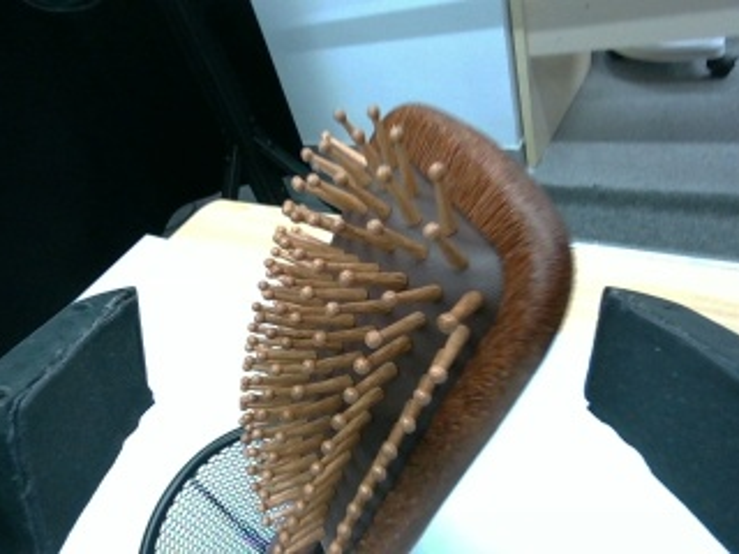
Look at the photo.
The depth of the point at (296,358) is 9.8 cm.
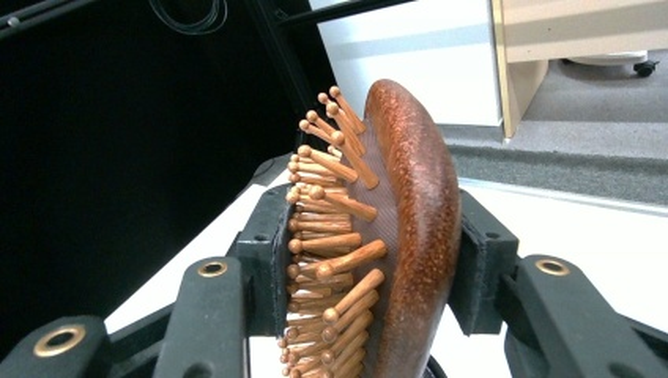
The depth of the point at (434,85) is 138.7 cm.
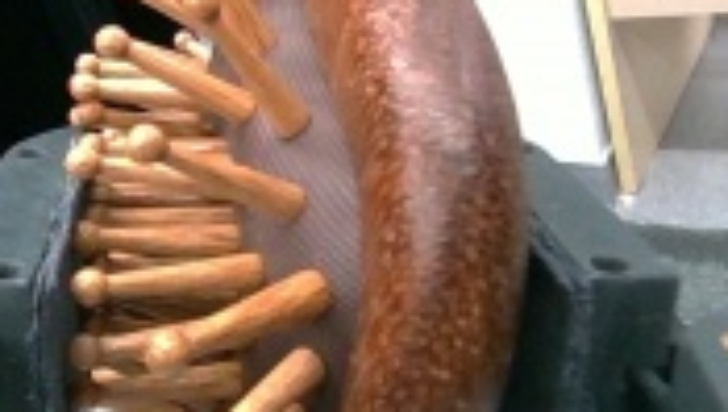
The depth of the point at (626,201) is 158.4 cm.
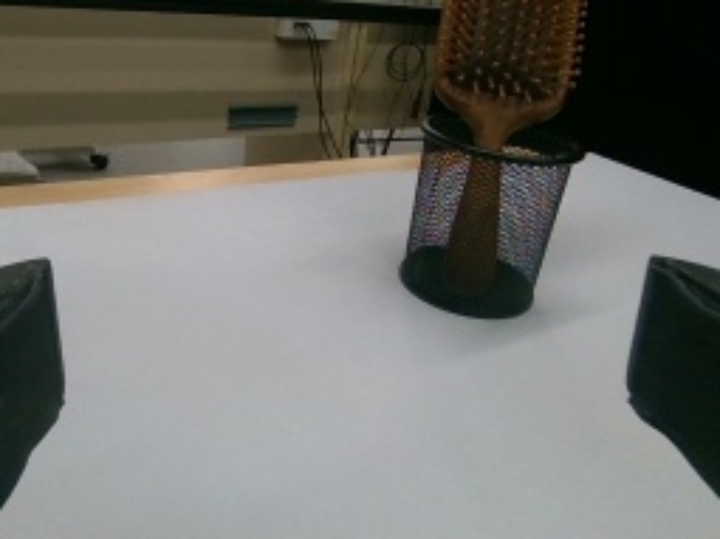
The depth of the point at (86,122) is 136.2 cm.
